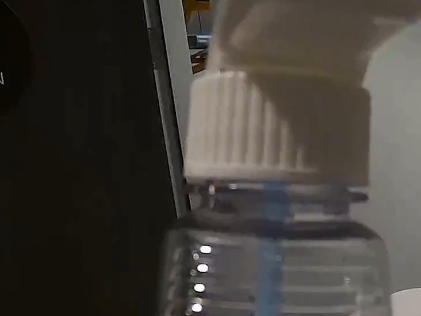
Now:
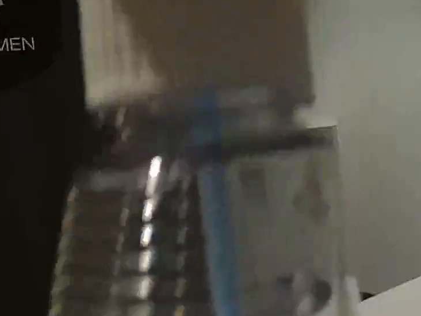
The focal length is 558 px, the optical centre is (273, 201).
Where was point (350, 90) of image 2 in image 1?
hidden
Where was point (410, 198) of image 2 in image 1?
[382, 216]
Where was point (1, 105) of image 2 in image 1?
out of view
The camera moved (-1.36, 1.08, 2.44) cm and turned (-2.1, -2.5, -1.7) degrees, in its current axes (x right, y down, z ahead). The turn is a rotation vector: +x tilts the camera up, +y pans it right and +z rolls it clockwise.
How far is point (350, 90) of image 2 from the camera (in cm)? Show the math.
Match in image 1: hidden, so can't triangulate
Depth by eye ~ 313.8 cm
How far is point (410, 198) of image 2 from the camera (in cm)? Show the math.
Match in image 1: (382, 216)
Lens distortion: small
With the camera's turn undone = (382, 216) rotated by (2.1, 2.5, 1.7) degrees = (407, 199)
Shift in x = 407 - 410 = -3 px, too small to triangulate
Depth by eye ~ 292.0 cm
